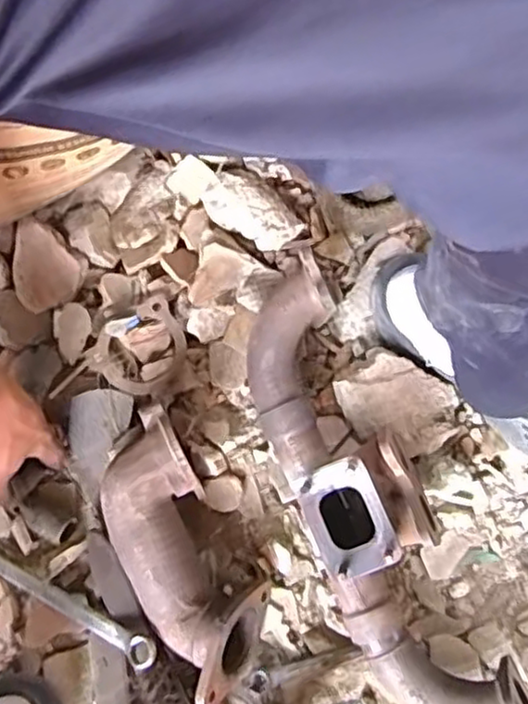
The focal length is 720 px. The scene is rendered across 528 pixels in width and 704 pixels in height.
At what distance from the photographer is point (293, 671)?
0.639m

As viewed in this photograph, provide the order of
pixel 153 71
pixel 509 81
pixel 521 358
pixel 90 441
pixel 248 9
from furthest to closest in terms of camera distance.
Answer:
pixel 90 441 > pixel 521 358 > pixel 153 71 > pixel 248 9 > pixel 509 81

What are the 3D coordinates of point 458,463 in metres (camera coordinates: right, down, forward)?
(0.178, 0.102, 0.661)

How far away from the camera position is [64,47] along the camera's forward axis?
341 millimetres

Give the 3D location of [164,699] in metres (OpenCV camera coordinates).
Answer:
(-0.084, 0.294, 0.611)

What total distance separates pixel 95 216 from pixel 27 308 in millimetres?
110

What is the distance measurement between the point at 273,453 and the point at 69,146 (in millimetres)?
327

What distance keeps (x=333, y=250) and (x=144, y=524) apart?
1.038ft

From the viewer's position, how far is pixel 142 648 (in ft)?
1.994

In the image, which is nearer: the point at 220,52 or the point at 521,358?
the point at 220,52

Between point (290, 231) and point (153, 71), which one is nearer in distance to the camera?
point (153, 71)

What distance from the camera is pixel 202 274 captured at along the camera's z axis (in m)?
0.670

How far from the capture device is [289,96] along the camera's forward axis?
0.265 m

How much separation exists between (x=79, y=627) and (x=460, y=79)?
0.581 meters

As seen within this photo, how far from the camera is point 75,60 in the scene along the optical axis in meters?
0.342

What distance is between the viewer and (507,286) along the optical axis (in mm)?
392

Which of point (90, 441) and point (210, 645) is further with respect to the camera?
point (90, 441)

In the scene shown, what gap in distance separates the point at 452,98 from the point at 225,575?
528 mm

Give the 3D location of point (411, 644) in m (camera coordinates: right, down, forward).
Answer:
(0.126, 0.250, 0.620)

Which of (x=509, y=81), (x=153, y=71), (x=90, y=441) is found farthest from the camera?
(x=90, y=441)

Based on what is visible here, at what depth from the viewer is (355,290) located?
690mm

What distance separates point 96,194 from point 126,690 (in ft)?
1.471

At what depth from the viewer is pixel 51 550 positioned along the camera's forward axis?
656mm
